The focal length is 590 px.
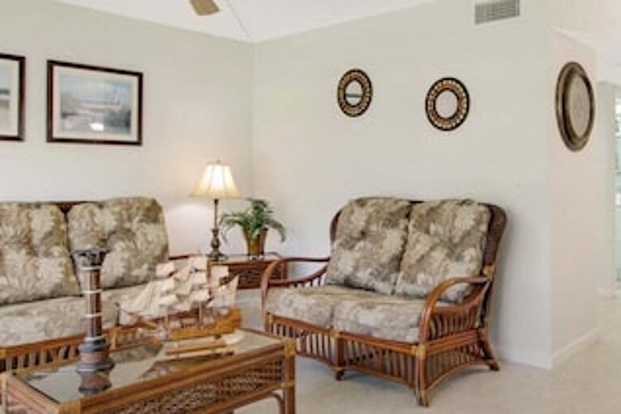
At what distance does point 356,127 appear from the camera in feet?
15.7

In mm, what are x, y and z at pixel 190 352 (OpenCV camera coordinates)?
(-488, 615, 2731)

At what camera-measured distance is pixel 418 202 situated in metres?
4.21

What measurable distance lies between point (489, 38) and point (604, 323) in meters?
2.55

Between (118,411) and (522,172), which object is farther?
(522,172)

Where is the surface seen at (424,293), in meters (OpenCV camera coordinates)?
(0.74, 0.55, 3.72)

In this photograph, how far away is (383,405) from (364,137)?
7.21ft

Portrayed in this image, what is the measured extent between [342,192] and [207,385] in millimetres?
2585

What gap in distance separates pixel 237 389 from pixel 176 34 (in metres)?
3.49

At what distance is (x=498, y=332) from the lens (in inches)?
152

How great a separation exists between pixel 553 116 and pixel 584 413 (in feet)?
5.84

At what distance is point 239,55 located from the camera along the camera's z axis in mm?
5639

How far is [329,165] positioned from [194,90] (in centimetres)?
137

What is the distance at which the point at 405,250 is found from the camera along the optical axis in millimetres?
3982

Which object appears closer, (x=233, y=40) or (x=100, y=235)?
(x=100, y=235)

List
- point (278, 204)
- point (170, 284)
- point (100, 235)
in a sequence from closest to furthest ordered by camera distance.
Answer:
point (170, 284) → point (100, 235) → point (278, 204)

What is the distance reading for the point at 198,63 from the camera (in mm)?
5387

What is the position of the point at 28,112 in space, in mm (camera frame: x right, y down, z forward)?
(-1918, -681, 4552)

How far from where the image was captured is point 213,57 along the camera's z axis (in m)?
5.48

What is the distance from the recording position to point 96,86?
4835mm

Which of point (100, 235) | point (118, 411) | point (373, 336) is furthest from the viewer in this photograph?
point (100, 235)

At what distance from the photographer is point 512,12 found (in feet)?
12.0

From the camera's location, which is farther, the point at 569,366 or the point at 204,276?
the point at 569,366
